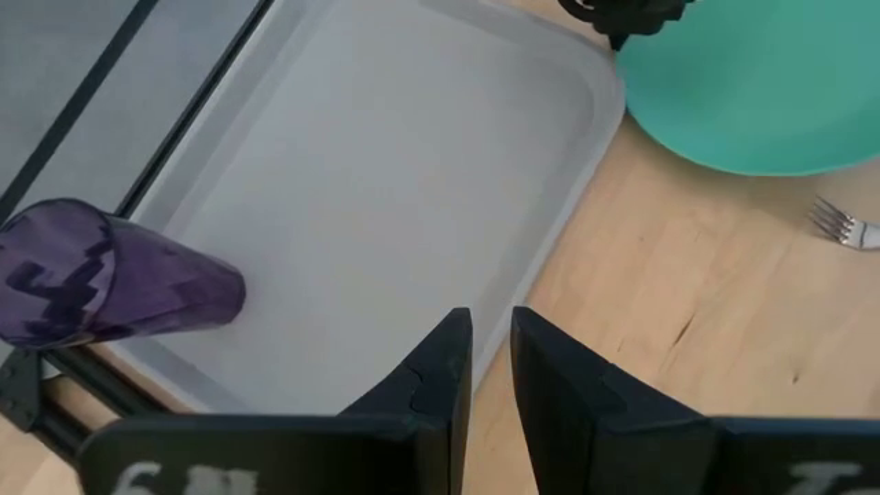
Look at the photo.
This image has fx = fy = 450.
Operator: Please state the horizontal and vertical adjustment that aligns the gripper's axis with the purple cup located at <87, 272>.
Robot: Left by 25.6 cm / down by 6.2 cm
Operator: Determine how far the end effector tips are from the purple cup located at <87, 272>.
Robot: Around 32.0 cm
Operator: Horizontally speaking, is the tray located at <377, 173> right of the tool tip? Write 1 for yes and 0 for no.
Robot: 0
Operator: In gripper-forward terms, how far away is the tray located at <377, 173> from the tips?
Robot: Around 32.6 cm
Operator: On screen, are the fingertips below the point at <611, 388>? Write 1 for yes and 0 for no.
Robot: 0
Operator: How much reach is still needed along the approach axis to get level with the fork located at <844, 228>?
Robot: Around 25.1 cm
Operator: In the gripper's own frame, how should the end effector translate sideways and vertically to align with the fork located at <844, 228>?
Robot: Right by 31.9 cm / down by 5.0 cm
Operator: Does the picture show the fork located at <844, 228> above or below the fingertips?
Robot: Above
